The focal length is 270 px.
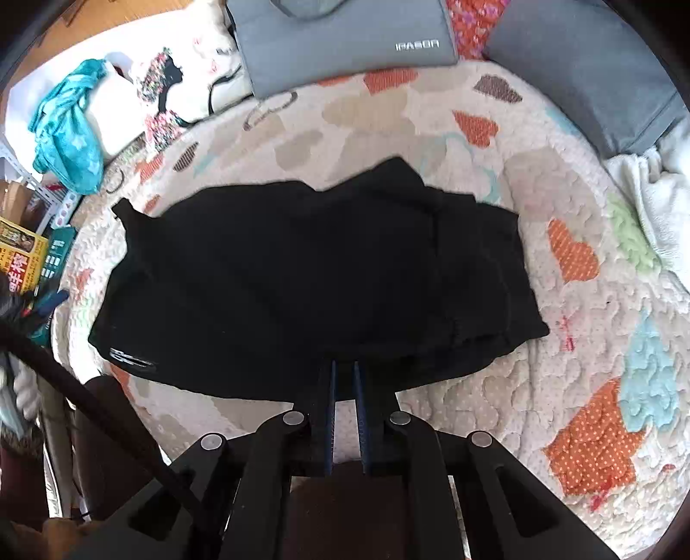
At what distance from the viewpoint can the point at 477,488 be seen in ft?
0.161

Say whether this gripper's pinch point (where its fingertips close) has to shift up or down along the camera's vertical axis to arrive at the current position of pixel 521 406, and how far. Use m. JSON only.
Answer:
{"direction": "down", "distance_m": 0.030}

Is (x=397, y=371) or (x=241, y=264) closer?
(x=397, y=371)

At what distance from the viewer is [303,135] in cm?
28.8

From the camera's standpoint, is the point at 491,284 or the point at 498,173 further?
the point at 498,173

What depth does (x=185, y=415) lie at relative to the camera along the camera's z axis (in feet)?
0.676

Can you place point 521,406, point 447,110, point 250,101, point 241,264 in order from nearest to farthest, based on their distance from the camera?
point 521,406
point 241,264
point 447,110
point 250,101

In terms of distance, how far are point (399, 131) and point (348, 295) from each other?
0.208 m

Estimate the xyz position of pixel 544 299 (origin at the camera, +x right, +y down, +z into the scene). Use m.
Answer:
(0.139, 0.002, 0.143)

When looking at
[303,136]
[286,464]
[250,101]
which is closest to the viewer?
[286,464]

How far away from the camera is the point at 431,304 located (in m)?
0.145

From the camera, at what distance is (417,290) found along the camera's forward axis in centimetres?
14.9

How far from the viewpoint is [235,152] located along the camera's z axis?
336 mm

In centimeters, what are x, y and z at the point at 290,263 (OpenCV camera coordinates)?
(-3.3, -2.2, 17.2)

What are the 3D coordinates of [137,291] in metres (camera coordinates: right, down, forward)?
(-0.269, -0.007, 0.276)

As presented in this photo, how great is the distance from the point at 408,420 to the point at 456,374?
80 mm

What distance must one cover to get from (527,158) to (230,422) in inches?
14.62

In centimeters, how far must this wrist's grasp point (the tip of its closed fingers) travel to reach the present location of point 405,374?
4.0

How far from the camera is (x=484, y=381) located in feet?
0.454

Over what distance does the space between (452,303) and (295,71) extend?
47.0 cm

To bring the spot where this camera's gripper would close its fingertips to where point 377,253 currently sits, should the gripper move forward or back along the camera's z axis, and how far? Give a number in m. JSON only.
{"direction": "forward", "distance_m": 0.029}

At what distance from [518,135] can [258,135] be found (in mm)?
347

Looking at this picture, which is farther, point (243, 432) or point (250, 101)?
point (250, 101)

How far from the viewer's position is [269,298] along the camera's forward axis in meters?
0.173

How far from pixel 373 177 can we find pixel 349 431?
0.553 ft

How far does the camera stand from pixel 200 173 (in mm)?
359

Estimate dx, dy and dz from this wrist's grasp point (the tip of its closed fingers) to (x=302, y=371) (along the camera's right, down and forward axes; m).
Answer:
(-0.026, 0.012, 0.039)
